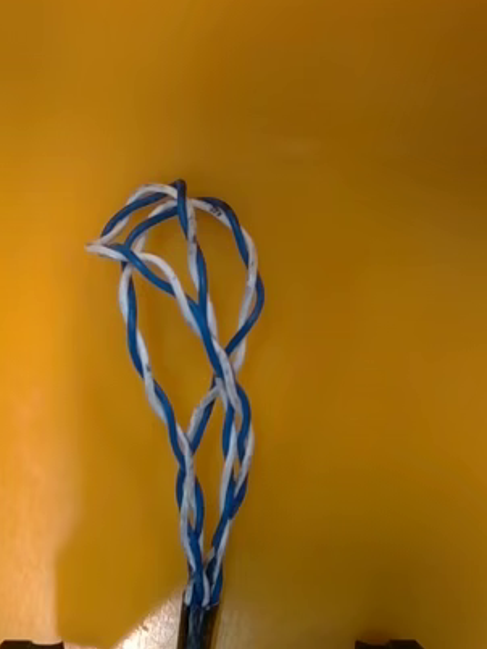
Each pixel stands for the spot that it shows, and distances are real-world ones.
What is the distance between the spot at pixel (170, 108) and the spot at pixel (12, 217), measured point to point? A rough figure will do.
About 29 mm.
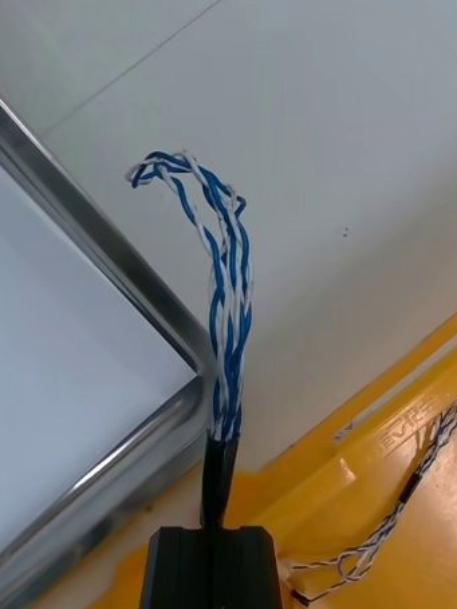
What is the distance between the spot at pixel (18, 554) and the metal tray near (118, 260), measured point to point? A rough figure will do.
About 171 mm.
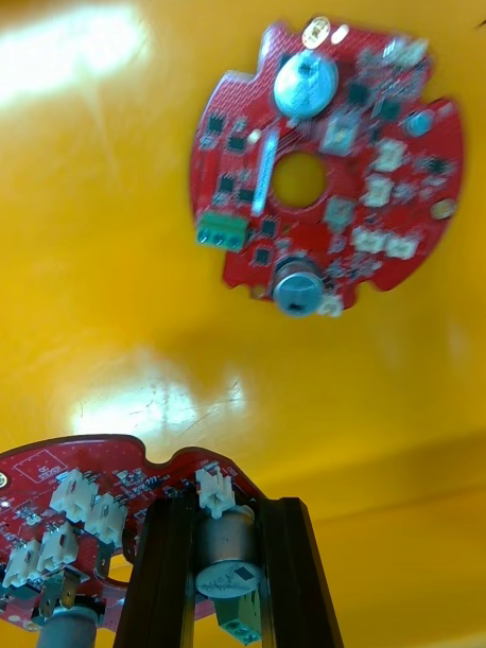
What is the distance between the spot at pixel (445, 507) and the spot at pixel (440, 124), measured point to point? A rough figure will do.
About 199 mm.
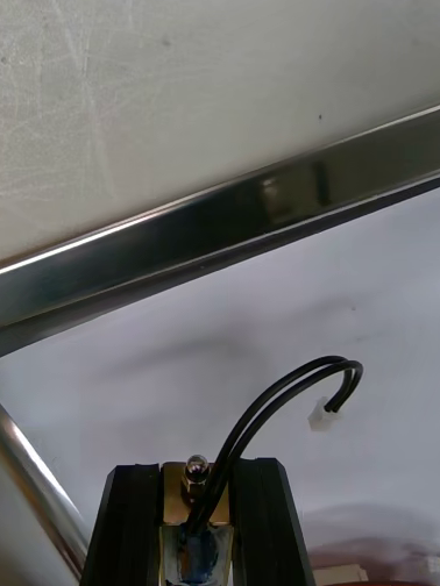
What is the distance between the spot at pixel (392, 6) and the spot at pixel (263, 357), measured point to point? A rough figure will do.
About 92 mm.
